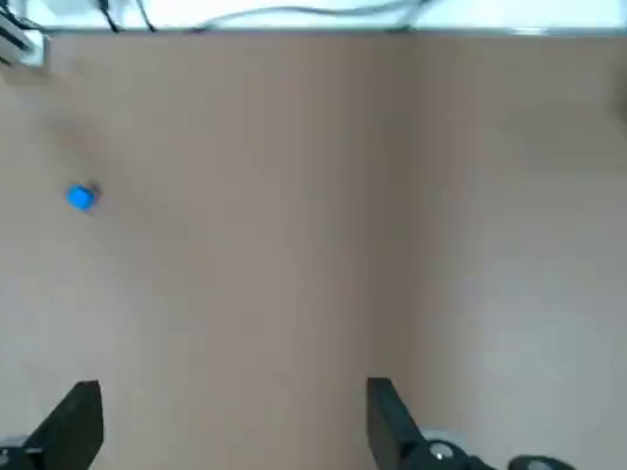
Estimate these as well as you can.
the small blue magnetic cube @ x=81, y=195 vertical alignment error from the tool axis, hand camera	Up by 4 cm.
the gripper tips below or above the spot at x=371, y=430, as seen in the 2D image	Above.
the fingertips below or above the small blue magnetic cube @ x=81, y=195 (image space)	Below.
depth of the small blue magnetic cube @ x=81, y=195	52 cm.
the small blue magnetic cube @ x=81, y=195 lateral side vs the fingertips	Left.
